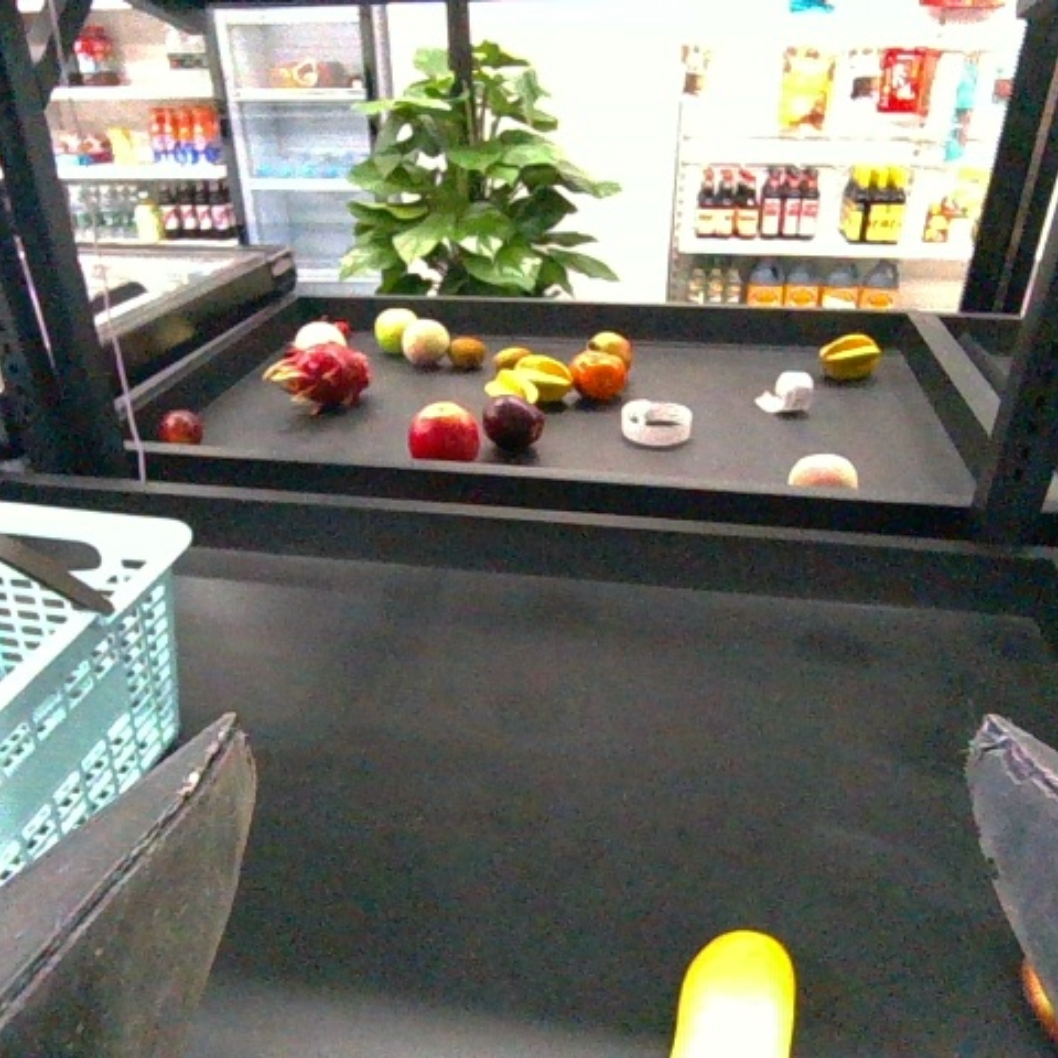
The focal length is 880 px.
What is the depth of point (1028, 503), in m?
0.842
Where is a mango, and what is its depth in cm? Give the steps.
Pixel: (737, 997)
Opposite edges: (679, 994), (796, 994)
Size in pixels = 796 - 679 = 117 px
True size ≈ 6.6 cm
Depth = focal length · true size / size in pixels = 880 · 6.6 / 117 = 49.6 cm
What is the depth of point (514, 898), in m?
0.595
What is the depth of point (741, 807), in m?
0.659
